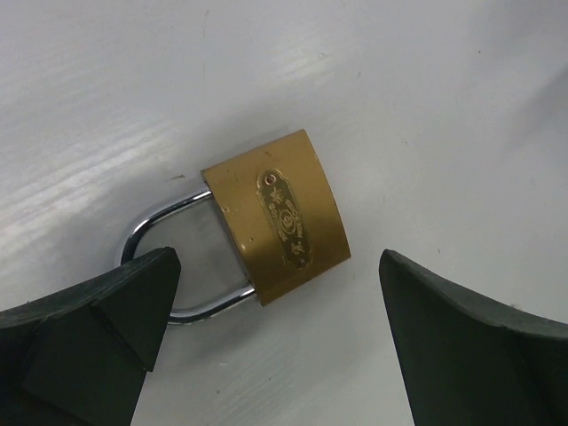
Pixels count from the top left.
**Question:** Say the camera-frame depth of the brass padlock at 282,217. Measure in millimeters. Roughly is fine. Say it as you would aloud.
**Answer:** One hundred fifty-two millimetres.

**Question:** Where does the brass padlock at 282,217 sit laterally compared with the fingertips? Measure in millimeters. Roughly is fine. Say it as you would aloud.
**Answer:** Right by two millimetres.

